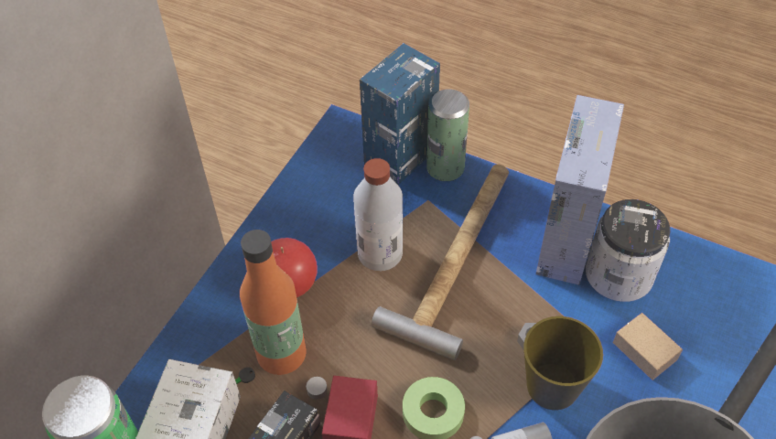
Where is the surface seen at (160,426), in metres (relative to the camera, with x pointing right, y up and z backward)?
(-0.244, -0.222, -0.954)

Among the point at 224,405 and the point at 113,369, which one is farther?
the point at 113,369

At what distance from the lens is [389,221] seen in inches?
42.06

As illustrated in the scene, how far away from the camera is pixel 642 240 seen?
3.406 ft

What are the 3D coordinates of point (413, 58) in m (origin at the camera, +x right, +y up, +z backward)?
(0.032, 0.208, -1.147)

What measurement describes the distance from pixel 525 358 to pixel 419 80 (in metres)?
0.38

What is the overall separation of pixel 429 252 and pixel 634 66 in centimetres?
137.2

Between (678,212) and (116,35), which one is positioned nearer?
(116,35)

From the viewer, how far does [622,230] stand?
1048mm

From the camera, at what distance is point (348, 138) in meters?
1.29

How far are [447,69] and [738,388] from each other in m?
1.53

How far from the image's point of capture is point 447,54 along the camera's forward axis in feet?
7.74

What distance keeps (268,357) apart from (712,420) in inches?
19.15

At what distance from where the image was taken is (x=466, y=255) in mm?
1140

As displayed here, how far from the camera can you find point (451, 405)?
101.2cm

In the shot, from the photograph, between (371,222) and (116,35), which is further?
(116,35)

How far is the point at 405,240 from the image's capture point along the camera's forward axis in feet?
3.86

